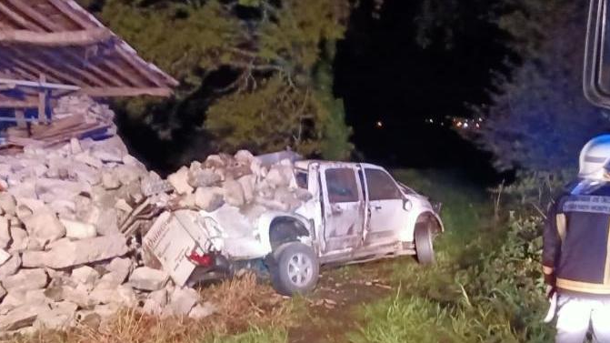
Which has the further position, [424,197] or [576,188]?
[424,197]

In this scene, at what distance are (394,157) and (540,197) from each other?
1624cm

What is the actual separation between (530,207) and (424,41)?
827cm

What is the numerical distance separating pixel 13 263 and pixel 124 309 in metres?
1.02

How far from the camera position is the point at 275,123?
14.9 m

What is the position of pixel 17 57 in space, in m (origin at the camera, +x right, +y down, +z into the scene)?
(-3.56, -1.41, 8.89)

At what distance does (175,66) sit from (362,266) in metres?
7.07

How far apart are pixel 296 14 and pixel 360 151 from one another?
8620 millimetres

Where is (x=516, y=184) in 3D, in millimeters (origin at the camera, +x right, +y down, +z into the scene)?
(2563, 154, 8317)

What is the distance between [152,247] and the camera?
7.22 meters

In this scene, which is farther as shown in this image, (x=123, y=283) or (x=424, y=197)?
(x=424, y=197)

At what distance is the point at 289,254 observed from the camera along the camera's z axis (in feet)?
24.7

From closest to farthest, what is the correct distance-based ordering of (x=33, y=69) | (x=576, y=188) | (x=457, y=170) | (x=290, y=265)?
(x=576, y=188) → (x=290, y=265) → (x=33, y=69) → (x=457, y=170)

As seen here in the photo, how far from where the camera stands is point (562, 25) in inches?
350

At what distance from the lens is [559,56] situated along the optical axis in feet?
28.5

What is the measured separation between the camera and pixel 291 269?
24.7 ft

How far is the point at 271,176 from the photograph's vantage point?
8284mm

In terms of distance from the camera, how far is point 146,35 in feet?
46.6

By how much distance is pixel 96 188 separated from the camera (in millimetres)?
7159

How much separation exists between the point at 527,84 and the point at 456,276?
121 inches

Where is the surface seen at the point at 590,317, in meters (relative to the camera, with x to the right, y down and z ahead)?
(1.64, 0.83, 3.92)

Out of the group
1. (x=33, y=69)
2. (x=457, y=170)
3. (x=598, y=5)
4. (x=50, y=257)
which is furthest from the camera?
(x=457, y=170)

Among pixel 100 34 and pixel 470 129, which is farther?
pixel 470 129
